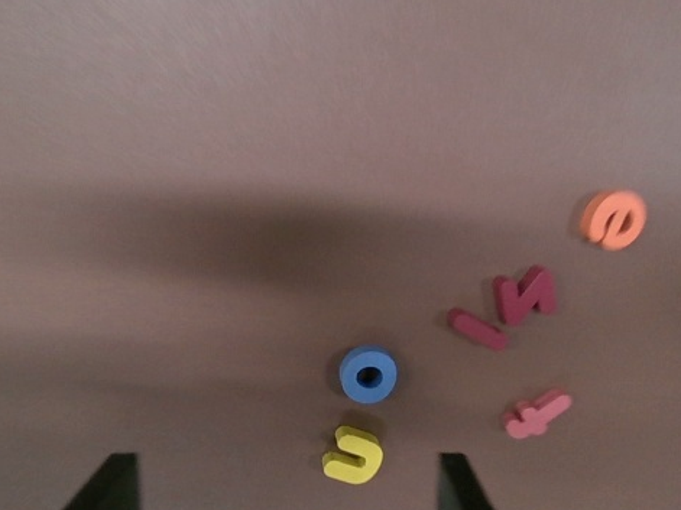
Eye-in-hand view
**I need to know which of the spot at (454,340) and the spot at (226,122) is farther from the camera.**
Of the two, the spot at (454,340) and the spot at (226,122), the farther is the spot at (454,340).

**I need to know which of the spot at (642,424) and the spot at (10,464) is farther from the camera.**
Of the two, the spot at (642,424) and the spot at (10,464), the farther is the spot at (642,424).

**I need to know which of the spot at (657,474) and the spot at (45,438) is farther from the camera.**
Of the two, the spot at (657,474) and the spot at (45,438), the farther is the spot at (657,474).

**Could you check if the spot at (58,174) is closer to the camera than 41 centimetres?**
Yes.

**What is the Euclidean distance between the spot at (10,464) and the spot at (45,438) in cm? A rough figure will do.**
The segment joining the spot at (10,464) and the spot at (45,438) has a length of 2 centimetres.

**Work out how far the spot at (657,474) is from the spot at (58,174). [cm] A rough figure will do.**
The vector from the spot at (657,474) to the spot at (58,174) has a length of 32 centimetres.

